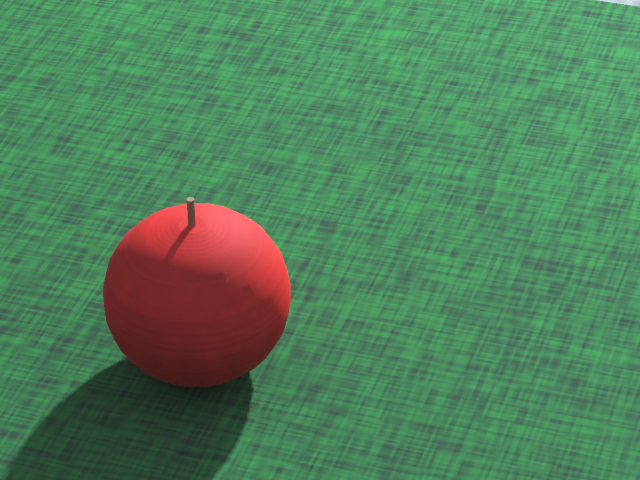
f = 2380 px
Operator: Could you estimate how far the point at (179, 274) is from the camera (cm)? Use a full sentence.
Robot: The camera is separated from the point at (179, 274) by 75.5 centimeters.
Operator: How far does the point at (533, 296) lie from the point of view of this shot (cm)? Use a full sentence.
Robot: The point at (533, 296) sits 82.5 centimeters from the camera.
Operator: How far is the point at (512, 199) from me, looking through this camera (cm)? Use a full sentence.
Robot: By my estimate, the point at (512, 199) is 87.3 centimeters from the camera.
